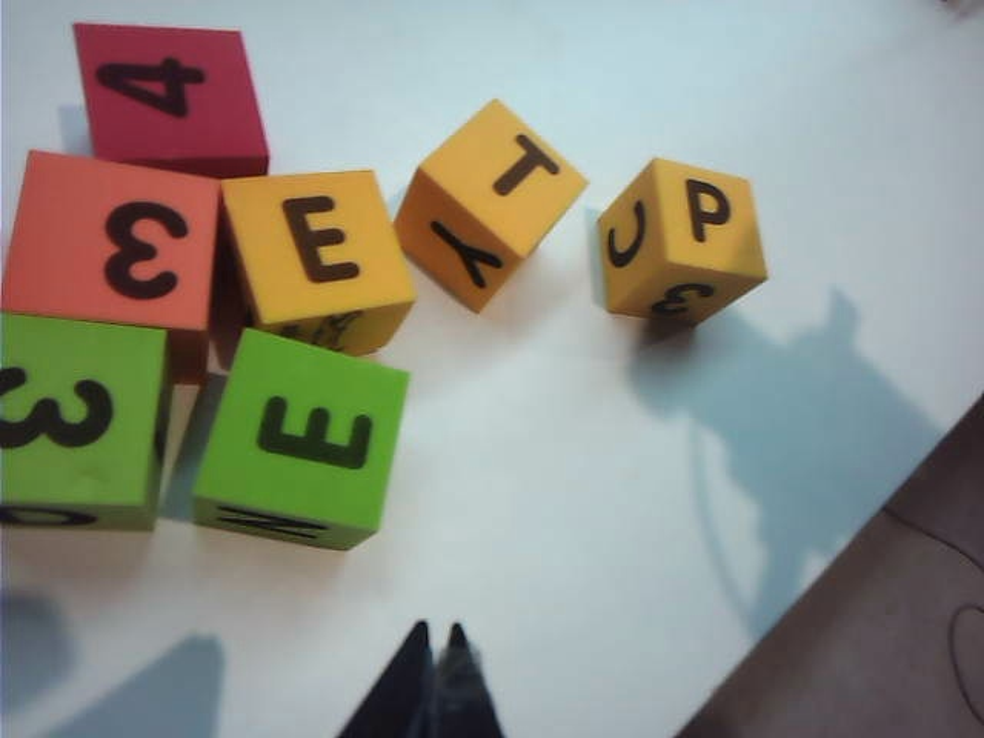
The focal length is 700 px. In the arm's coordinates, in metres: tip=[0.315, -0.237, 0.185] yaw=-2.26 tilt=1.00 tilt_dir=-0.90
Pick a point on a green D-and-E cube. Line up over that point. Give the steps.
Green D-and-E cube: at (302, 442)
Spot straight below the gripper: (321, 685)
Gap right in the picture ≈ -0.020 m
Gap up in the picture ≈ 0.061 m
Picture right, in the arm's axes = (cos(yaw), sin(yaw)) = (cos(-2.26), sin(-2.26)) = (-0.636, -0.772)
Picture up, in the arm's axes = (-sin(yaw), cos(yaw)) = (0.772, -0.636)
Move = gap right * picture right + gap up * picture up = -0.020 * (-0.636, -0.772) + 0.061 * (0.772, -0.636) = (0.060, -0.023) m
Goal = tip + move = (0.315, -0.237) + (0.060, -0.023) = (0.375, -0.260) m
Distance to move = sqrt(0.060^2 + (-0.023)^2) = 0.064 m
Lined up to begin with (within 0.02 m)? 0.064 >= 0.02, so no
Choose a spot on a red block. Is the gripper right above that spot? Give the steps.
Red block: at (169, 91)
Spot straight below the gripper: (321, 685)
Gap right in the picture ≈ -0.077 m
Gap up in the picture ≈ 0.166 m
Picture right, in the arm's axes = (cos(yaw), sin(yaw)) = (cos(-2.26), sin(-2.26)) = (-0.636, -0.772)
Picture up, in the arm's axes = (-sin(yaw), cos(yaw)) = (0.772, -0.636)
Move = gap right * picture right + gap up * picture up = -0.077 * (-0.636, -0.772) + 0.166 * (0.772, -0.636) = (0.177, -0.046) m
Goal = tip + move = (0.315, -0.237) + (0.177, -0.046) = (0.492, -0.283) m
Distance to move = sqrt(0.177^2 + (-0.046)^2) = 0.183 m
Lined up (within 0.02 m)? 0.183 >= 0.02, so no
